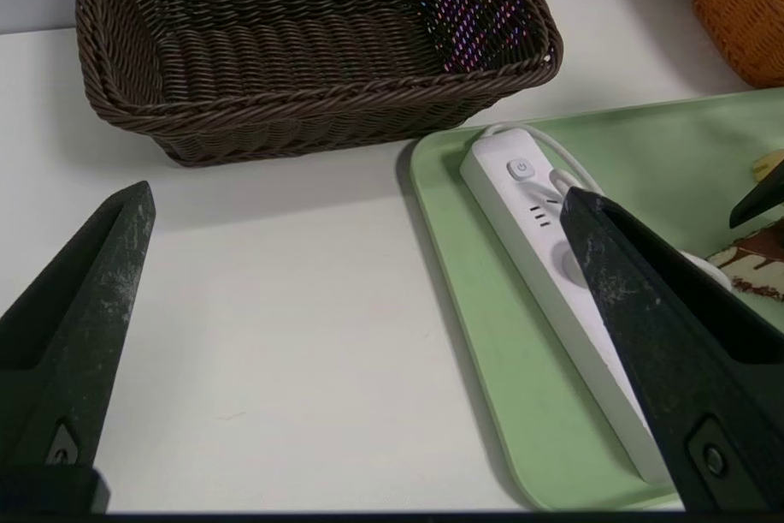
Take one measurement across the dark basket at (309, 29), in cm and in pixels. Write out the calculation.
Physical span: about 29.9 cm
Edge pixels: (78, 36), (558, 36)
Span in pixels = 558 - 78 = 480 px
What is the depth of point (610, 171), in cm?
42.3
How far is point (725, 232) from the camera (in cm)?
40.3
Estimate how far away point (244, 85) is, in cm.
43.2
